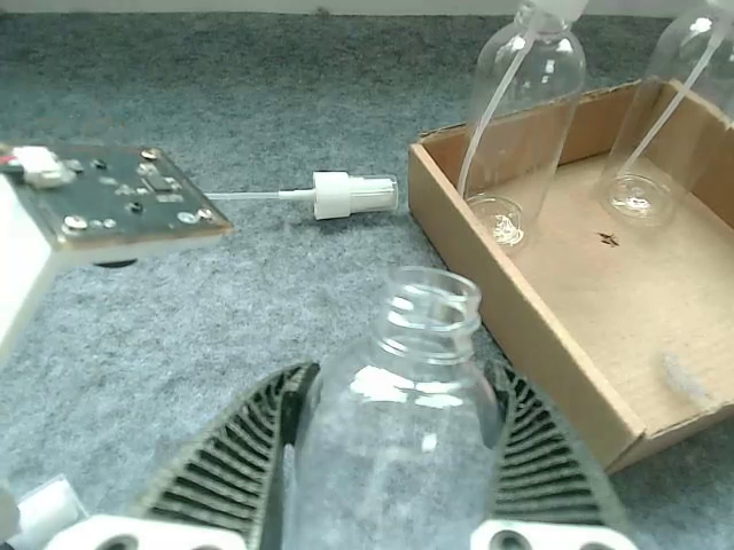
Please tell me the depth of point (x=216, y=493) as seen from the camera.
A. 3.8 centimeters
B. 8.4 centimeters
B
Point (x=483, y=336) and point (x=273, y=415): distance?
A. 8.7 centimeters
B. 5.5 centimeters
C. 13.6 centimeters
C
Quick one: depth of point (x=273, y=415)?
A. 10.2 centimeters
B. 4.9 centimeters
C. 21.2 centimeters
A
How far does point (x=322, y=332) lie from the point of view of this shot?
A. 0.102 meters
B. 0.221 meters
B
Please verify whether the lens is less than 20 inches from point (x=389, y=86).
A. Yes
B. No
A
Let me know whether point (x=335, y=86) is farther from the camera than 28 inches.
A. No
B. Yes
A
